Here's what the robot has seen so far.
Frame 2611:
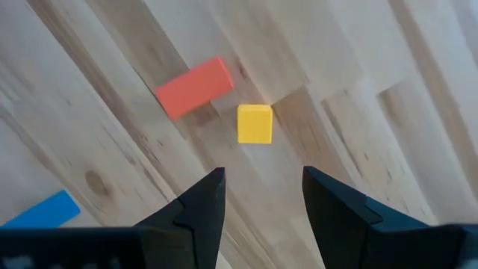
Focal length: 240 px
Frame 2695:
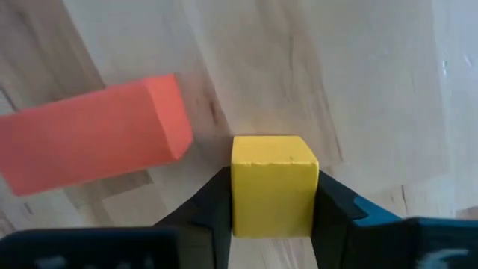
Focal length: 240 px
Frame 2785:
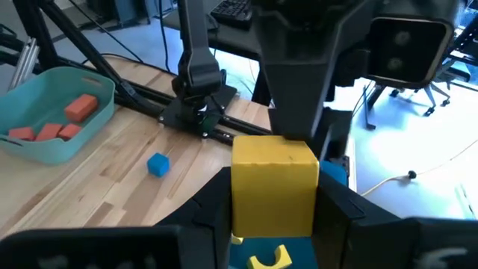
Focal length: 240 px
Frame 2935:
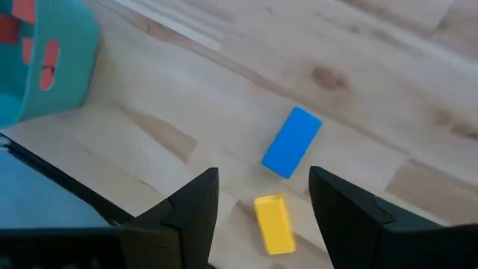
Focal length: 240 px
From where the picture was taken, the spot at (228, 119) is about 26 cm away.
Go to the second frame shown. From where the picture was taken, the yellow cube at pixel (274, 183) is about 8 cm away.
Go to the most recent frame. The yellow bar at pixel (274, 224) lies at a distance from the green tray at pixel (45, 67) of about 26 cm.
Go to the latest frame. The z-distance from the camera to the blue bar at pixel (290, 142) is 23 cm.
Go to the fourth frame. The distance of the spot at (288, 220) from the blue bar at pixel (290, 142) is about 9 cm.
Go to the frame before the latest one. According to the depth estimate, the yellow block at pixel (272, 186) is 8 cm from the camera.
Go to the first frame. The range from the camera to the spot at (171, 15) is 21 cm.
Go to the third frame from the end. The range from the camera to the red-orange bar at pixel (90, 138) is 8 cm.
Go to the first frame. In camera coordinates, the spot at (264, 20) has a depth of 21 cm.
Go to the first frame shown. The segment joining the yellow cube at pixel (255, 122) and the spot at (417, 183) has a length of 19 cm.
